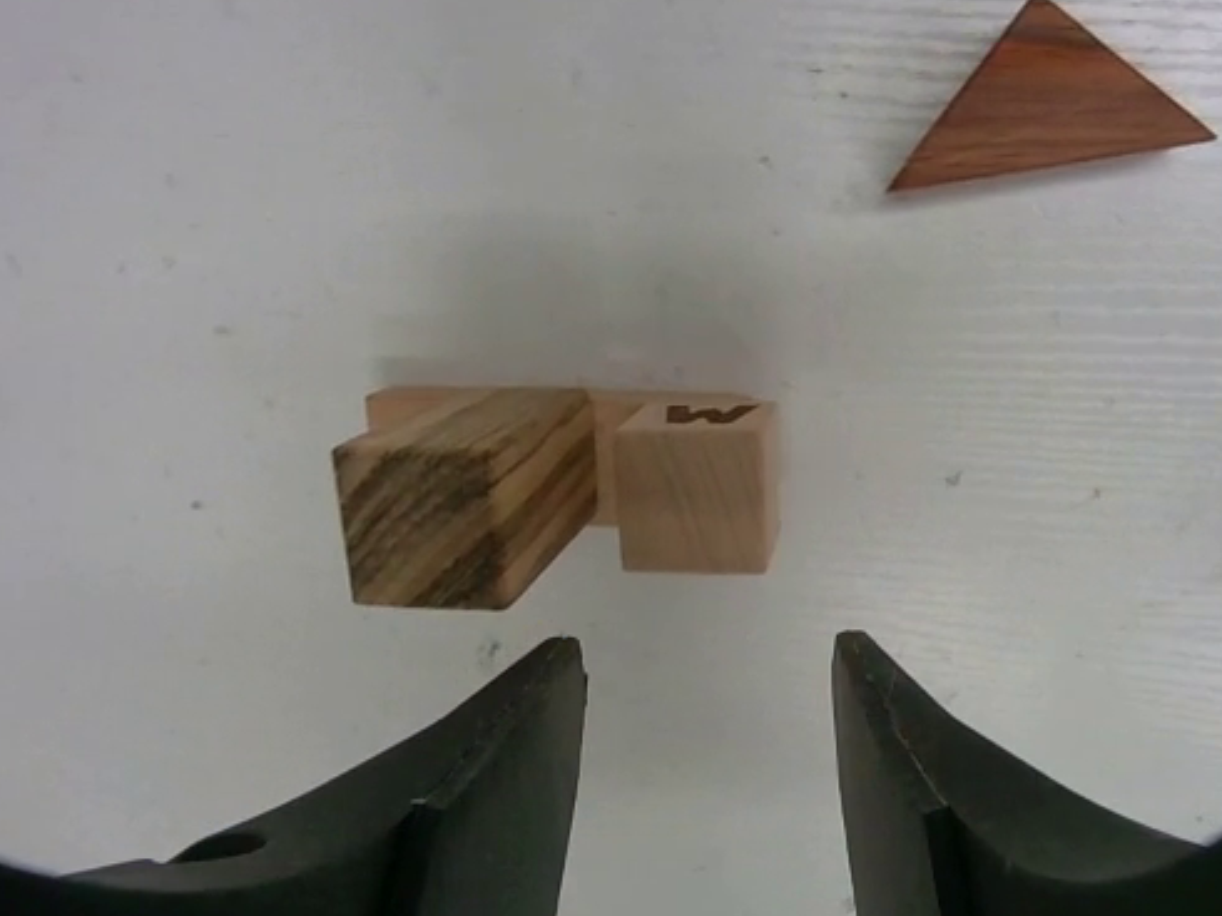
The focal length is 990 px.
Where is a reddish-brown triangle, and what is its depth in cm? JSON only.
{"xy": [1049, 103], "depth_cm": 17.3}
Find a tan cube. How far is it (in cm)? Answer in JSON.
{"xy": [695, 464], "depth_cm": 18.9}
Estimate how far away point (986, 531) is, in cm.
23.0
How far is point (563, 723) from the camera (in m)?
0.14
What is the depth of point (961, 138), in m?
0.18
